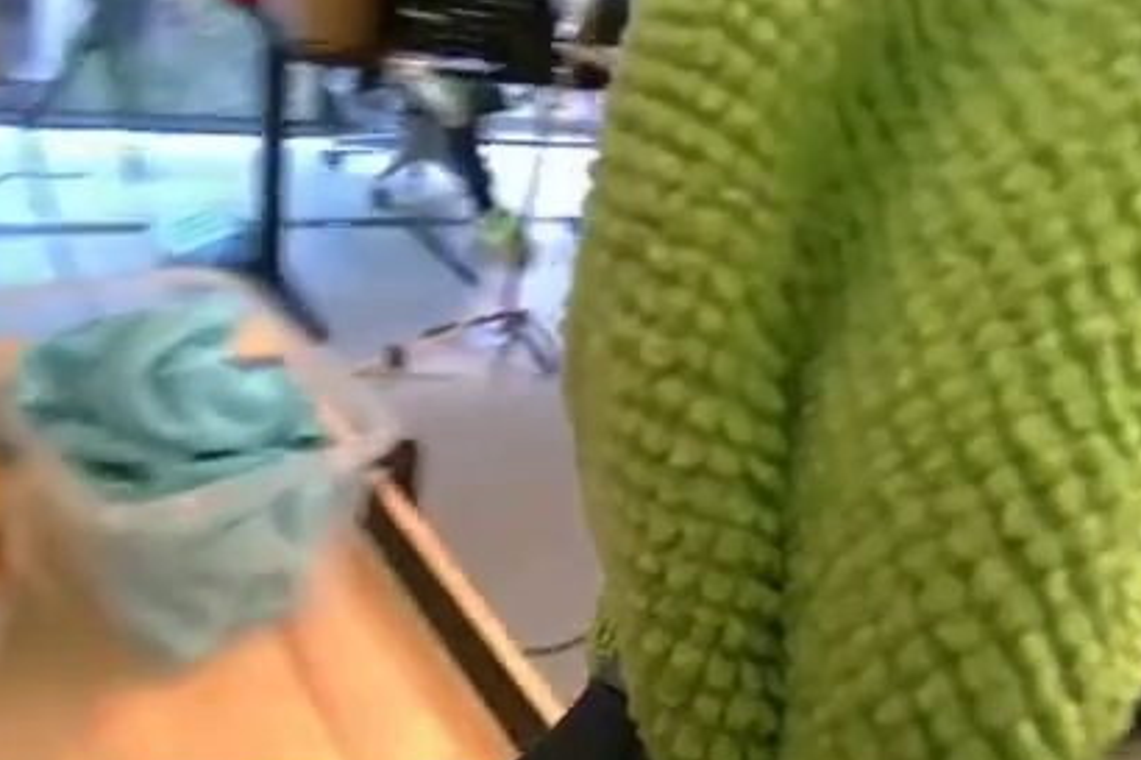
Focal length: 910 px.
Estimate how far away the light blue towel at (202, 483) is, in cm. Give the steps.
True size ≈ 20.8 cm
Edge pixels: (122, 316), (266, 617)
Size in pixels = √((266 − 122)² + (617 − 316)²) = 334 px
Distance = focal length × true size / size in pixels = 910 × 20.8 / 334 = 56.7 cm
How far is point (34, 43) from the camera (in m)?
2.89
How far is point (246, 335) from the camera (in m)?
0.60
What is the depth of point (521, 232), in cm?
317.2
